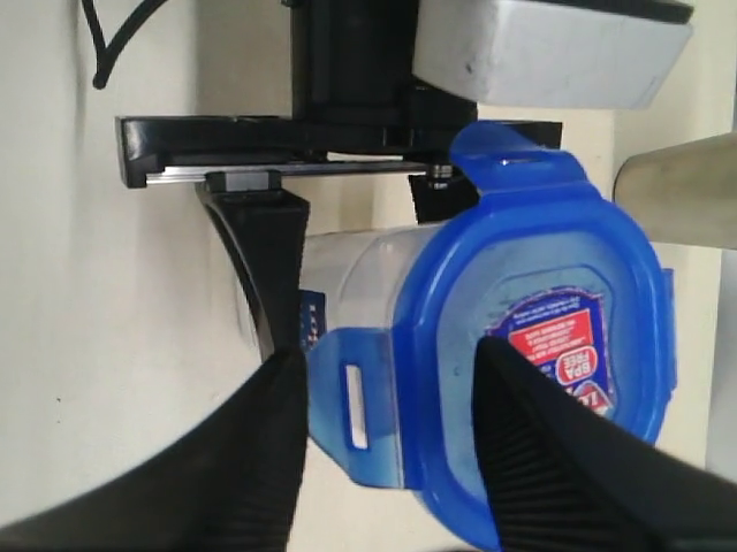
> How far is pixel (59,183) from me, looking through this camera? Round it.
23 centimeters
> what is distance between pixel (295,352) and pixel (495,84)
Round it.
7 centimeters
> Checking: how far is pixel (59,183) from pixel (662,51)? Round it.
22 centimeters
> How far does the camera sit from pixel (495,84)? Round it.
11 centimeters
